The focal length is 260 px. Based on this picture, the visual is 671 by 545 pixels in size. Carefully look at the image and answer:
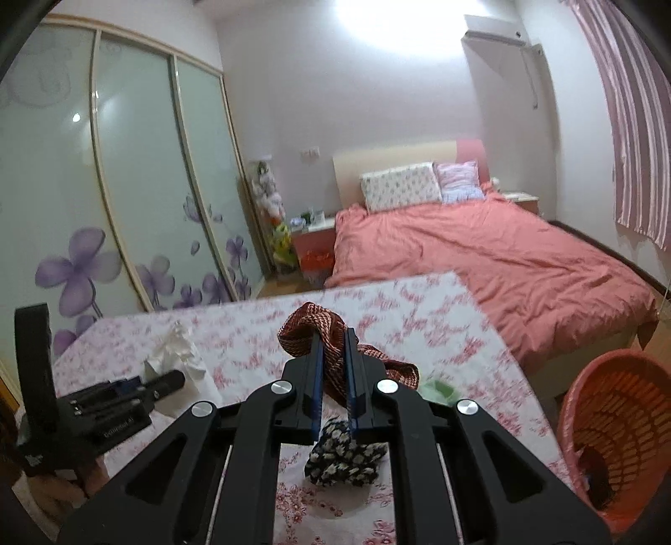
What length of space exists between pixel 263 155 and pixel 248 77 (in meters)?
0.889

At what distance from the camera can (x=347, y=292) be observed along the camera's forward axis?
521 millimetres

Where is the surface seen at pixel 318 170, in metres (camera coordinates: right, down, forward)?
(-0.168, -0.968, 2.303)

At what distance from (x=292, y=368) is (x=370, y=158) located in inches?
92.53

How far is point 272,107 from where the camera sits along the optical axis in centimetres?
205.8

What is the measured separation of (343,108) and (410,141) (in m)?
0.700

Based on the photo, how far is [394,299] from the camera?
18.13 inches

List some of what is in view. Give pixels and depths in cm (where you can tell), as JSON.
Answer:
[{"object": "red-brown knitted cloth", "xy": [312, 323]}, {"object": "coral cover", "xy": [482, 247], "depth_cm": 118.1}, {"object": "orange plastic basket", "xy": [621, 423]}, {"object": "black floral cloth", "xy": [344, 456], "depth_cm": 17.9}]

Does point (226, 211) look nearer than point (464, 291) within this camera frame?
No

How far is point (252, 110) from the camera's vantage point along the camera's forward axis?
206.7 centimetres

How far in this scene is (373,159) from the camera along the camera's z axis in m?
2.166

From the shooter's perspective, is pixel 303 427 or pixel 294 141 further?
pixel 294 141

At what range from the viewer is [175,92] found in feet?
4.059

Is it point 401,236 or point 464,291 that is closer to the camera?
point 464,291

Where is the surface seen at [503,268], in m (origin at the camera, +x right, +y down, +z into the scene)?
(0.713, -0.021, 0.947)

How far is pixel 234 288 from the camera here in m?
1.898

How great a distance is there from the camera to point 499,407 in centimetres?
21.4

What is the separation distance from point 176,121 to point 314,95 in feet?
4.201
